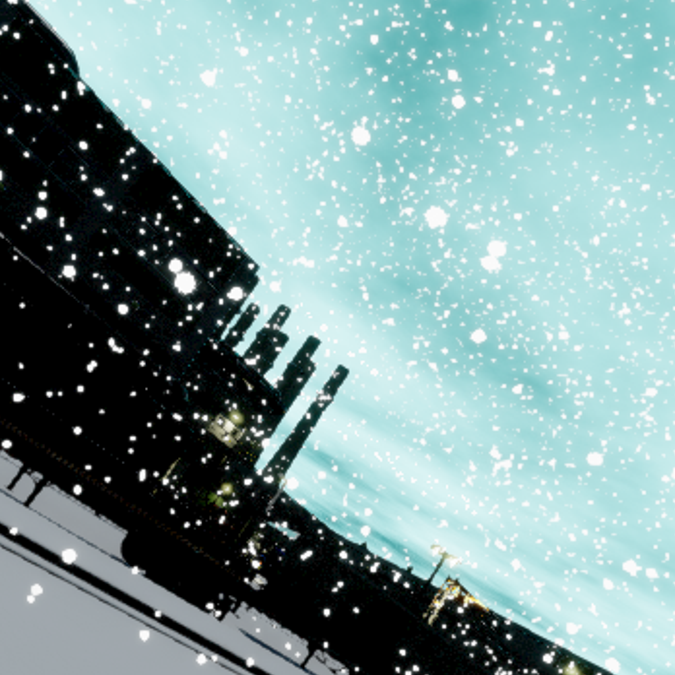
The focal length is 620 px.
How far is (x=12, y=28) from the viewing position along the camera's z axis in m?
26.5

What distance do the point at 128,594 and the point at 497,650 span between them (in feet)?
240

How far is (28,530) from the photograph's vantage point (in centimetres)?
1029

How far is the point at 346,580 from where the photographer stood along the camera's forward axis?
20250 mm

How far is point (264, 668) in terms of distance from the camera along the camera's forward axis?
13.3 m

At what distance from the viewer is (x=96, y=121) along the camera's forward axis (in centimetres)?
2896

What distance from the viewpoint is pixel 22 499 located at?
1580 centimetres

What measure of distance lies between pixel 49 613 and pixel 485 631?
76185mm

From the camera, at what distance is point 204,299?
3318 cm

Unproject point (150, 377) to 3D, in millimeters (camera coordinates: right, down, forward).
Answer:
(-9406, 2017, 29724)

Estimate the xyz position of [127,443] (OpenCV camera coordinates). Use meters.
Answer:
(-9.19, 4.60, 25.43)

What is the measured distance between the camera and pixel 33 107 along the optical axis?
27.2 meters

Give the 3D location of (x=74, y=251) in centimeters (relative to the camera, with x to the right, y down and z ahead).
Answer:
(-1252, -404, 2835)

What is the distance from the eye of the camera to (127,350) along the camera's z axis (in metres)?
28.8
